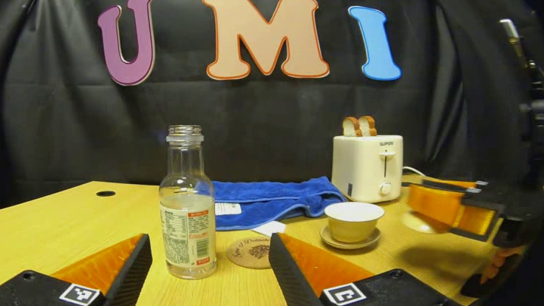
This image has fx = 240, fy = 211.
how far is it point (x=37, y=207) to the round coaster at pixel (x=250, y=252)
=> ~52.0 cm
Compared to point (x=68, y=239), how much farther from the lens is point (x=257, y=188)?
=> 29.9 cm behind.
Find which of the round coaster at pixel (x=250, y=252) and point (x=199, y=92) lies farther from the camera.
=> Point (x=199, y=92) lies farther out.
I want to know how far point (x=101, y=217) is from the camera.
=> Looks like 39.2 cm.
Which is more close to camera, point (x=19, y=80) or point (x=302, y=304)?
=> The closer one is point (x=302, y=304).
Camera-to-point (x=37, y=207) range?
=> I'd estimate 34.2 cm.
Estimate how far point (x=199, y=92) lies from point (x=302, y=304) in the physical scene.
=> Just about 60.7 cm.
Report the point-to-point distance between point (x=19, y=80) and point (x=101, y=217).
=> That's roughly 67.3 cm.
